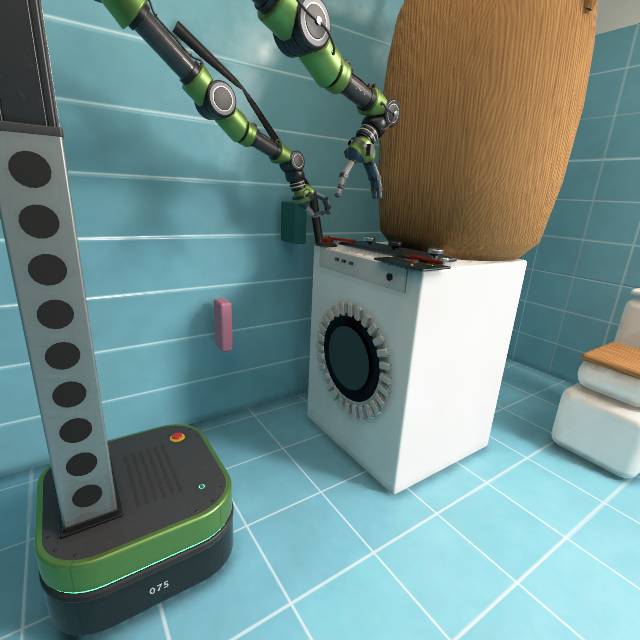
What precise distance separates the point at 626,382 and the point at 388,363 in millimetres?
1023

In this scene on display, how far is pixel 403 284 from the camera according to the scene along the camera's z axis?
4.046ft

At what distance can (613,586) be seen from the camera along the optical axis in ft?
3.732

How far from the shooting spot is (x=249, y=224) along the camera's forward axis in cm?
169.6

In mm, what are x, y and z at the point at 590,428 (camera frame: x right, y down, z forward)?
(1158, 465, 1637)

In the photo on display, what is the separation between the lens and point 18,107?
67.7 cm

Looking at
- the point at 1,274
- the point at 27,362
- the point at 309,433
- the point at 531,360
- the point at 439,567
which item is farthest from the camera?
the point at 531,360

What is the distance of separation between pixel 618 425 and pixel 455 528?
0.832 m

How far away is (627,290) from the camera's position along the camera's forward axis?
6.923ft

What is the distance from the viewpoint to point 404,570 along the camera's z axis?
3.792 ft

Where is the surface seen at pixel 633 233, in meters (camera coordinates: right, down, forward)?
(1.684, -0.465, 2.053)

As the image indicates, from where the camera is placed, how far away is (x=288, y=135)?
167.8cm

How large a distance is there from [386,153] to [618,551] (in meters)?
1.581

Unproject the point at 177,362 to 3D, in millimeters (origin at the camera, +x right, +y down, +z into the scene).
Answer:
(-632, 188, 1694)

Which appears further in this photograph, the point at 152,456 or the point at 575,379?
the point at 575,379

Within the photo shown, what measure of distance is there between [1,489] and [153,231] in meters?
1.088

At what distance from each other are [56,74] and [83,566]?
4.600 feet

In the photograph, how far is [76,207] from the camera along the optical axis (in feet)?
4.362

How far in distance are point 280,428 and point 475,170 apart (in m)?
1.347

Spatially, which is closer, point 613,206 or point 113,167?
point 113,167

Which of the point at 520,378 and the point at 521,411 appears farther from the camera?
the point at 520,378

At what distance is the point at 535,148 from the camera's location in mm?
1214

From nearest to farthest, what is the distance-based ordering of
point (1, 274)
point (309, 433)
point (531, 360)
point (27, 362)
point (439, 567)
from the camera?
point (439, 567) < point (1, 274) < point (27, 362) < point (309, 433) < point (531, 360)
